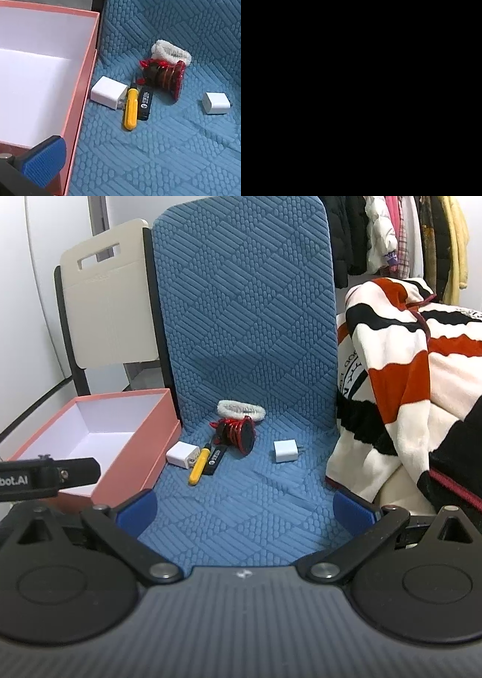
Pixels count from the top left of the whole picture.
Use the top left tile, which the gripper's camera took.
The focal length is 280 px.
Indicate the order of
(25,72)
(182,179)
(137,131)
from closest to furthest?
(182,179), (137,131), (25,72)

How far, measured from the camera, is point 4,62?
22.09 inches

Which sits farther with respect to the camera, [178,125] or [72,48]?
[72,48]

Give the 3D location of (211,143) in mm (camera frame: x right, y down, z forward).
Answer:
(157, 81, 470)

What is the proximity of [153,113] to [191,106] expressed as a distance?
0.277 feet

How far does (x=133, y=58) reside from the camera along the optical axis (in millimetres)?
595

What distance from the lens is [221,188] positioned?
0.400 meters

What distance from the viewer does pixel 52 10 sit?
52.6cm

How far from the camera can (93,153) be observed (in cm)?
42.8

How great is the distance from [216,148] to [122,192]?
0.613 feet

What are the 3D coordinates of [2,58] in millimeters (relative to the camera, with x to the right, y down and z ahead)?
(-258, -81, 570)

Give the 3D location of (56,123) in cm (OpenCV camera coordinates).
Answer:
(-10.8, 4.3, 46.4)

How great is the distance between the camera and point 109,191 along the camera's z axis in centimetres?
38.2

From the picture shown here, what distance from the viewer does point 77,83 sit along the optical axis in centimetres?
35.8

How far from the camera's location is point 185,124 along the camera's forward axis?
50.0cm

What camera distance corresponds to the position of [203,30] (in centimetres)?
54.7

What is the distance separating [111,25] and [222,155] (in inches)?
12.74

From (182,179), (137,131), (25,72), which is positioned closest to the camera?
(182,179)

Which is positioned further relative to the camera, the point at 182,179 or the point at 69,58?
the point at 69,58

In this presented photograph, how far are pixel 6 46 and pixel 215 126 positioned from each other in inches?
18.54

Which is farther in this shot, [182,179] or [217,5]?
[217,5]

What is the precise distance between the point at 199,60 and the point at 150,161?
27.3 centimetres

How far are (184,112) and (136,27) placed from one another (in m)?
0.192
